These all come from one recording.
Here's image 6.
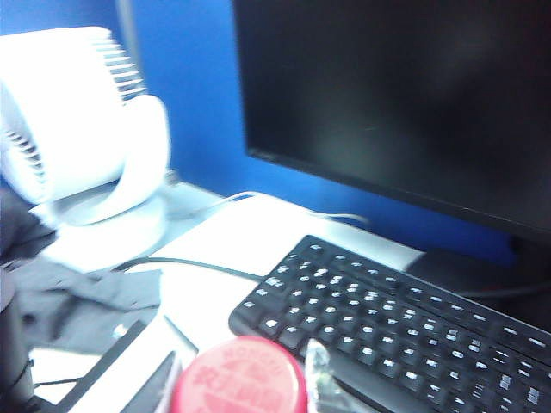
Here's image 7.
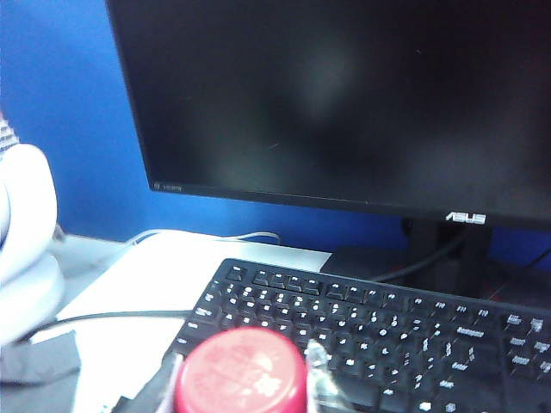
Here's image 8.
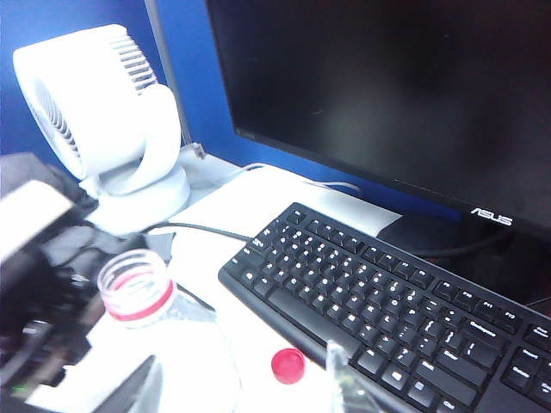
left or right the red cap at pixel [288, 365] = right
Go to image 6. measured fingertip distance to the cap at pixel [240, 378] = 8 mm
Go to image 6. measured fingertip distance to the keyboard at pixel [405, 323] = 297 mm
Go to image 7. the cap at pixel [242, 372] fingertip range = 6 mm
